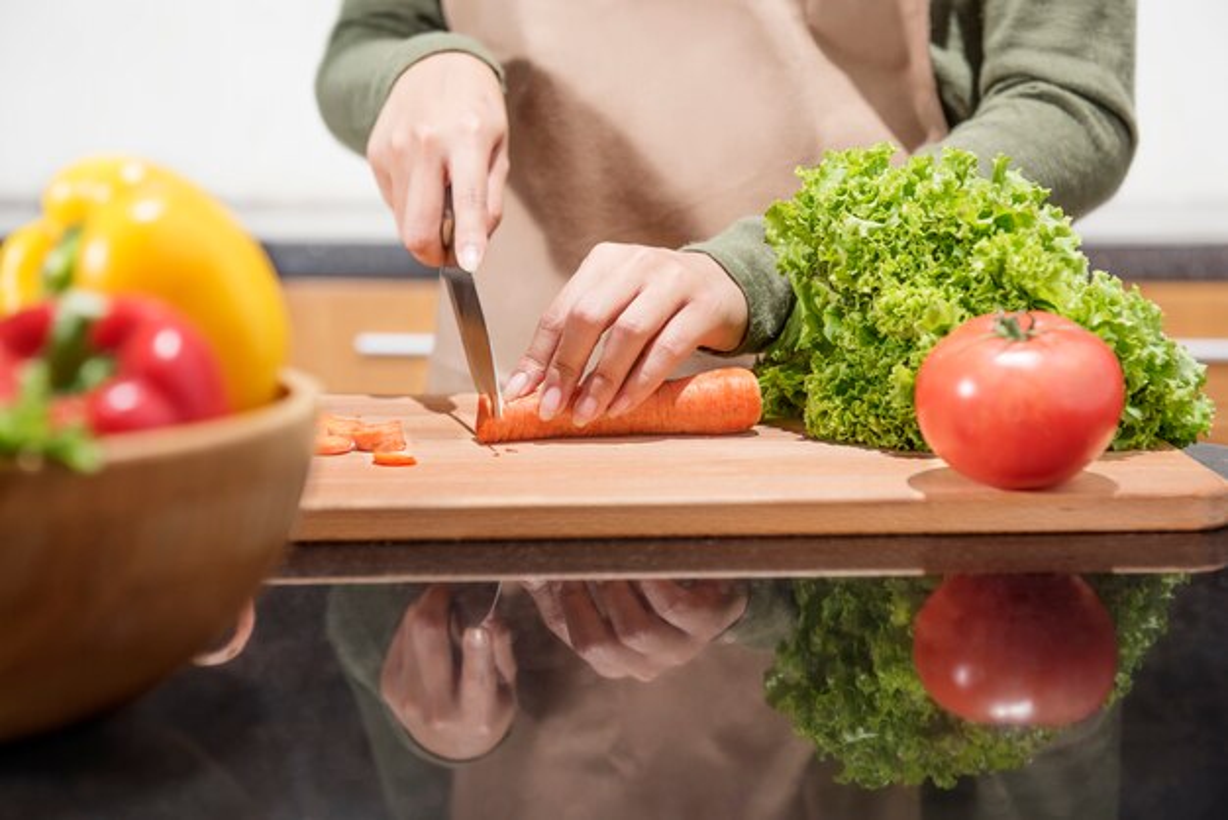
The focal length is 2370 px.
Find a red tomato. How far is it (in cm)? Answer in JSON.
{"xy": [1019, 399], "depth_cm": 101.8}
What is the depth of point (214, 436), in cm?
72.4
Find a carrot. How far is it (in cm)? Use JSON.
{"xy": [648, 418], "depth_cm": 117.1}
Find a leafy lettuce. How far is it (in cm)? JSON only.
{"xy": [934, 283], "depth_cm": 111.2}
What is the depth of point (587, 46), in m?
1.347
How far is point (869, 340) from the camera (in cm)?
113.2
